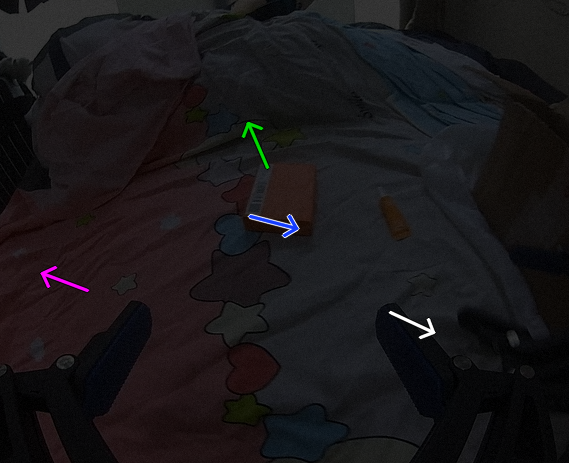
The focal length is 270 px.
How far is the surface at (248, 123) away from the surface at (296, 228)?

0.231 meters

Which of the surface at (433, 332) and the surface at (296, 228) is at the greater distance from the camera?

the surface at (296, 228)

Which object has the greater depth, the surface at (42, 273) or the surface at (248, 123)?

the surface at (248, 123)

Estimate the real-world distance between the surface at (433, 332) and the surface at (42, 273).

0.487 meters

